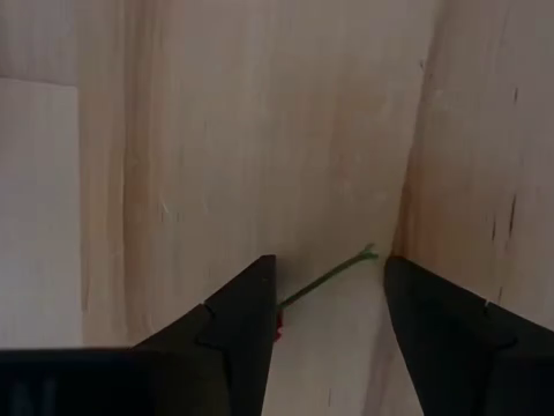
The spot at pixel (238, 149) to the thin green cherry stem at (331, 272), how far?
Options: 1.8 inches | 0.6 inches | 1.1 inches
1.8 inches
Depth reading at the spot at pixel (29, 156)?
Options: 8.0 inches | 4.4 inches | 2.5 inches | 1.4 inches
4.4 inches
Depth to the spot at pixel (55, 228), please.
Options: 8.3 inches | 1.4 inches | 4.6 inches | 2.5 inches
4.6 inches
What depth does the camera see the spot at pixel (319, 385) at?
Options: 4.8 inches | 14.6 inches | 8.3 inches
4.8 inches
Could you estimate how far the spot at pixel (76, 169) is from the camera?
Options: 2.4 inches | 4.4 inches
4.4 inches
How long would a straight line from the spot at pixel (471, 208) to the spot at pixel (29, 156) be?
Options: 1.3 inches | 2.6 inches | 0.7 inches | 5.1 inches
5.1 inches
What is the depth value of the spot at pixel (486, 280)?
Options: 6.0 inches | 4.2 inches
4.2 inches
